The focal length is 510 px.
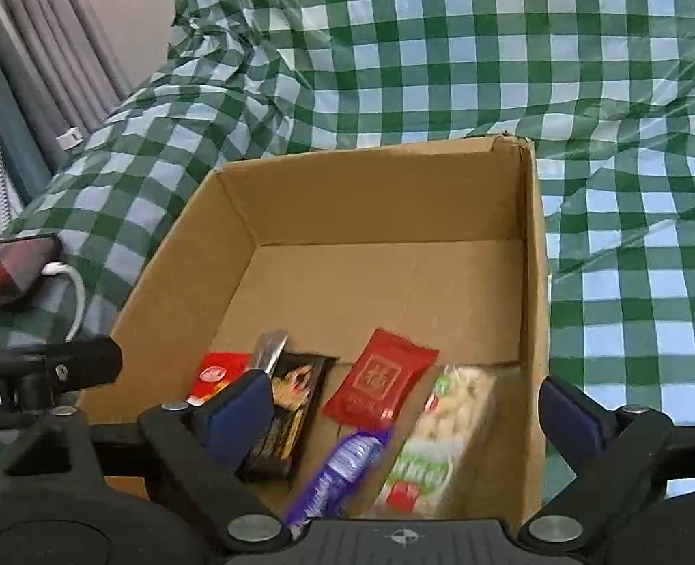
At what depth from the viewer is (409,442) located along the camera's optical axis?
29.8 centimetres

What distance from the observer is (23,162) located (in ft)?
2.502

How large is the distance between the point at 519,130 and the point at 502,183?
158mm

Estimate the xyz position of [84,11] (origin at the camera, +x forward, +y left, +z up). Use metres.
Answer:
(0.844, 0.557, 0.538)

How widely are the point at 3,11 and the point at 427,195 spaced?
29.04 inches

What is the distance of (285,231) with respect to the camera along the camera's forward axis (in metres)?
0.488

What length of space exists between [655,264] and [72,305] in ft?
1.619

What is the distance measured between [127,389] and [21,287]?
0.418 feet

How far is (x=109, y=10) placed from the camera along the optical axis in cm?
86.6

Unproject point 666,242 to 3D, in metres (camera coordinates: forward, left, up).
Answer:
(0.392, -0.283, 0.034)

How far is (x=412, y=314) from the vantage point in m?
0.402

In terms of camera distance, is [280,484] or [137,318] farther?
[137,318]

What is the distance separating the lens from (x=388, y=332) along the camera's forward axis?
38.5 cm

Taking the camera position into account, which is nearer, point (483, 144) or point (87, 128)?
point (483, 144)

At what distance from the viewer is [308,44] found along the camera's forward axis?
1.956ft

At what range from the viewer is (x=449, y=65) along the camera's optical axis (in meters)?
0.559

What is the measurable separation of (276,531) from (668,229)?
0.461 meters

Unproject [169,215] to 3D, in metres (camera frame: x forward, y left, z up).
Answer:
(0.479, 0.175, 0.064)

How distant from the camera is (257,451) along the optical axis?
1.090 ft

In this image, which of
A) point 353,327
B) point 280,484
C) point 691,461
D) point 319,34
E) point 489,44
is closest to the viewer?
point 691,461

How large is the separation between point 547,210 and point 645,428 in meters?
0.422

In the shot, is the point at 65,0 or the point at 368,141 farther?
the point at 65,0

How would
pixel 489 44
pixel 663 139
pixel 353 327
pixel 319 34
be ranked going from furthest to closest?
pixel 319 34 → pixel 489 44 → pixel 663 139 → pixel 353 327
